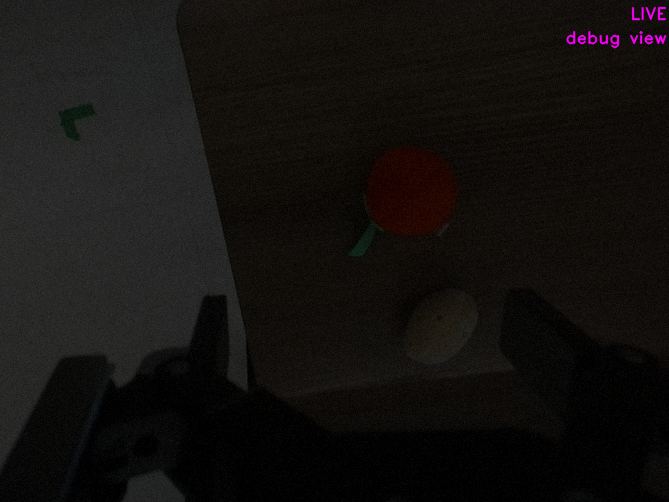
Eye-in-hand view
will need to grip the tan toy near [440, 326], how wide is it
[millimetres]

Probably around 43 mm.

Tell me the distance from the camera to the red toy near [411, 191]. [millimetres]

Looks like 317 mm.

